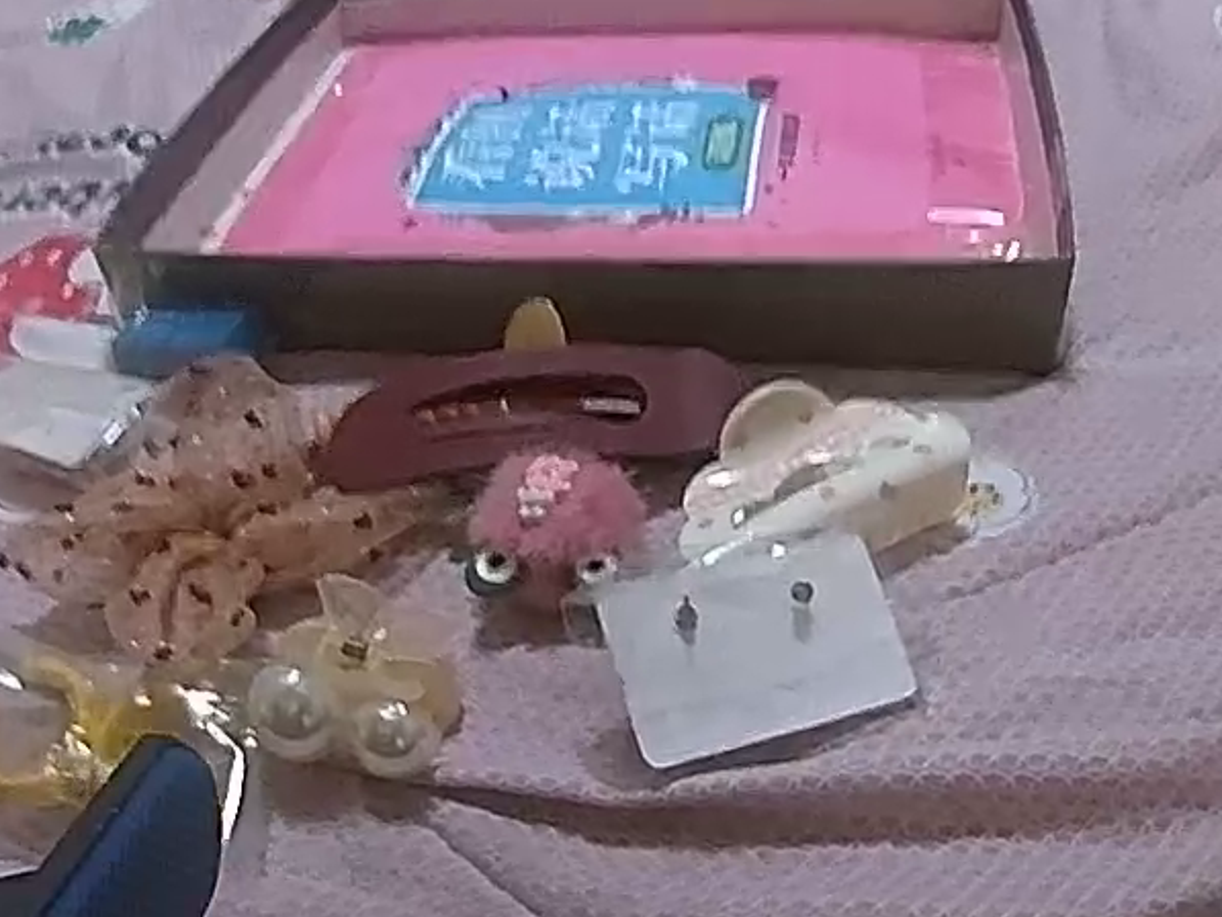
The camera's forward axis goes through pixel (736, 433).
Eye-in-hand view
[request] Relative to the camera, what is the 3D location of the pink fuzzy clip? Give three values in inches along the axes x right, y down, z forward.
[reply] -1.6, 1.1, 11.2
